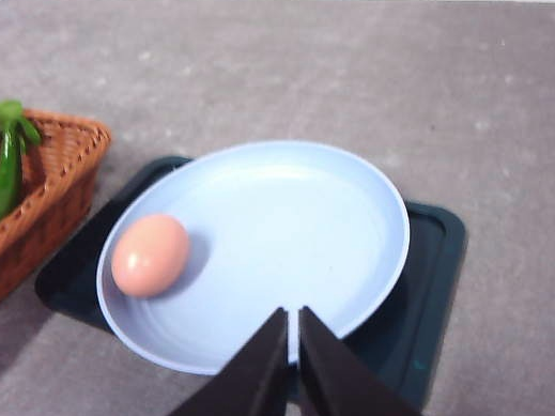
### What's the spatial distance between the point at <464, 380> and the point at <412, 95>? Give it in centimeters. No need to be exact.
roughly 29 cm

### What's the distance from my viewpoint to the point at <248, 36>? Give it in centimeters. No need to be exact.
roughly 61 cm

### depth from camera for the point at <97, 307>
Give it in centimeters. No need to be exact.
roughly 32 cm

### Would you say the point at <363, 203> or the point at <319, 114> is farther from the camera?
the point at <319, 114>

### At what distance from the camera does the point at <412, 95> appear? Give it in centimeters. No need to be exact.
roughly 46 cm

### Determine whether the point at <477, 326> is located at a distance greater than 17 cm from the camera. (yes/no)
yes

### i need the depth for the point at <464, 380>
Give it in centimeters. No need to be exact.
roughly 25 cm

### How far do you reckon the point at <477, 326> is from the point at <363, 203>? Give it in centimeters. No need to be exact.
roughly 11 cm

